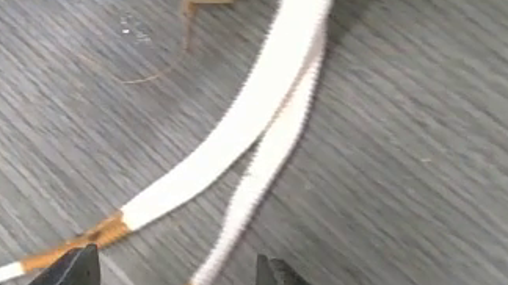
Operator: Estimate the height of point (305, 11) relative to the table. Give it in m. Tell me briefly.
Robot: Measured up from the table, point (305, 11) is at 0.016 m.
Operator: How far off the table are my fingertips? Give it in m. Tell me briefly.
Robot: The fingertips are 0.039 m off the table.
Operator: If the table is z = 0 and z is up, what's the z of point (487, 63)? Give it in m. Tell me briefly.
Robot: Relative to the table, the height of point (487, 63) is 0.000 m.
